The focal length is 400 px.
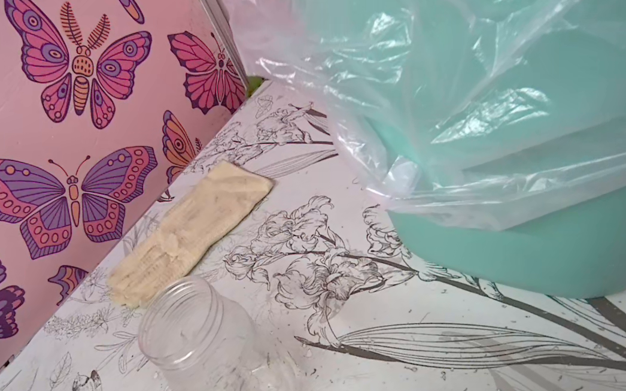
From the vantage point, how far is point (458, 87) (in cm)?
18.8

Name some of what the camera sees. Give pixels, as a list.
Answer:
- loose clear liner (506,25)

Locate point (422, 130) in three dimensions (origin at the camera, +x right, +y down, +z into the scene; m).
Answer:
(0.049, -0.027, 0.204)

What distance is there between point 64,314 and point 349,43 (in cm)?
55.8

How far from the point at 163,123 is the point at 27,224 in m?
0.281

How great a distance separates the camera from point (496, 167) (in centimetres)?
22.0

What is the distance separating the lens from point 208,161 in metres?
0.665

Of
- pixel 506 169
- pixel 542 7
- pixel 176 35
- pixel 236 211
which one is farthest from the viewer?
pixel 176 35

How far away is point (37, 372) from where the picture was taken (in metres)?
0.468

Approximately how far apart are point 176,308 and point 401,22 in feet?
0.665

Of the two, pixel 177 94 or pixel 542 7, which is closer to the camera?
pixel 542 7

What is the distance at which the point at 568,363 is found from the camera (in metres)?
0.272

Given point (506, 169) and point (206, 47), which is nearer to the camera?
point (506, 169)

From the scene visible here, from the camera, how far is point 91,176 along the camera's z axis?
645 mm

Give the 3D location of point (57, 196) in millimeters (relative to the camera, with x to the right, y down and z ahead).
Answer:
(-415, 2, 610)

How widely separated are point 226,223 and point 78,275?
33.6 centimetres

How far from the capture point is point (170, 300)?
0.879 feet

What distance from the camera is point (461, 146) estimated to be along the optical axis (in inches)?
8.17
